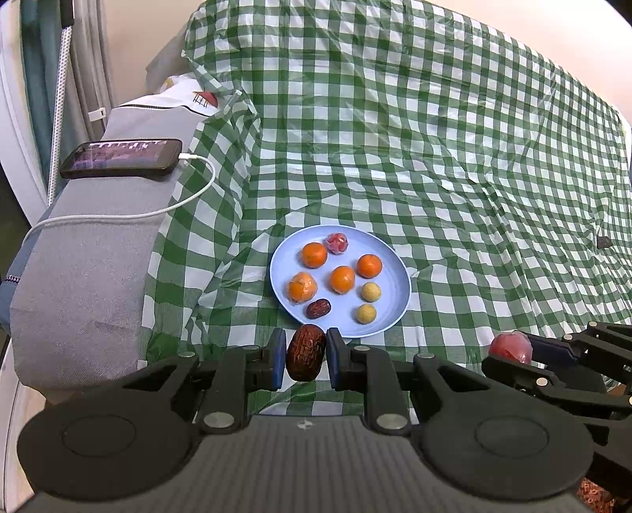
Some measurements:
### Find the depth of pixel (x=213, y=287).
around 38.1 cm

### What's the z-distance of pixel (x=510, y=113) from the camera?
around 62.4 cm

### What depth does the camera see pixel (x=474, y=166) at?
around 68.1 cm

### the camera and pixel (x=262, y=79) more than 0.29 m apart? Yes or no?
yes

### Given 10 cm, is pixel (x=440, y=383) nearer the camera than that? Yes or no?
yes

